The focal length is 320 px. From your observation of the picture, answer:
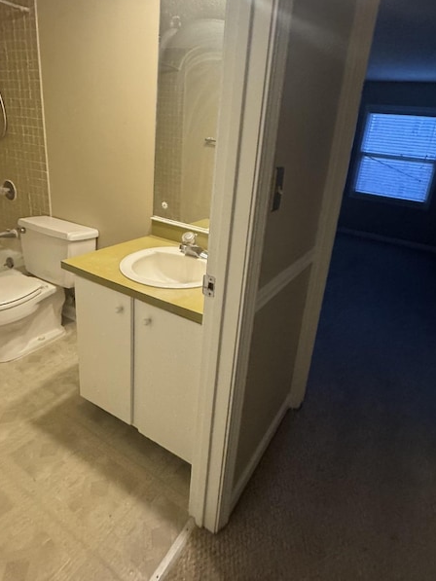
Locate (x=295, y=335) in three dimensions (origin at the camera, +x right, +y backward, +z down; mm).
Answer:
(370, -1511, 192)

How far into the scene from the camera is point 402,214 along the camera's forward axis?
14.8ft

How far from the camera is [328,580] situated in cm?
116

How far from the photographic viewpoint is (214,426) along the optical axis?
105 centimetres

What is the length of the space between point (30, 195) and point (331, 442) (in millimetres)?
2368

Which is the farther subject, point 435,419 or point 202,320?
point 435,419

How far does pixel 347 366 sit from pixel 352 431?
51 centimetres

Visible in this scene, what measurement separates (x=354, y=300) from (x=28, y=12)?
10.5ft

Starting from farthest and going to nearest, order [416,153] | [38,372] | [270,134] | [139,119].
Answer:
1. [416,153]
2. [38,372]
3. [139,119]
4. [270,134]

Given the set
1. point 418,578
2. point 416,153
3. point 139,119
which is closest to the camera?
point 418,578

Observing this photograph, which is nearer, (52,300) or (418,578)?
(418,578)

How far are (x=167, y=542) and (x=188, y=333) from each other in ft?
2.34

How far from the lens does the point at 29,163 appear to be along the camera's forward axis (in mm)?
2097

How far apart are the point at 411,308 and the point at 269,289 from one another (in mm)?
2456

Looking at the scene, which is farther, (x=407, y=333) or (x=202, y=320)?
(x=407, y=333)

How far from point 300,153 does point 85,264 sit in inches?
37.9

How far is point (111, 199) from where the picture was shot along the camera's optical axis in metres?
1.86

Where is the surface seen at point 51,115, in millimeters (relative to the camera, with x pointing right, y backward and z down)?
(-1016, -1864, -1087)

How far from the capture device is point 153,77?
1.47 metres

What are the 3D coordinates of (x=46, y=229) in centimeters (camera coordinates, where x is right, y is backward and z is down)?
(-102, -194, -39)

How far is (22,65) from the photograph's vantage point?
1.85 metres

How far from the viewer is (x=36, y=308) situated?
2020mm

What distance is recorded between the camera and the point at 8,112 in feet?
6.70
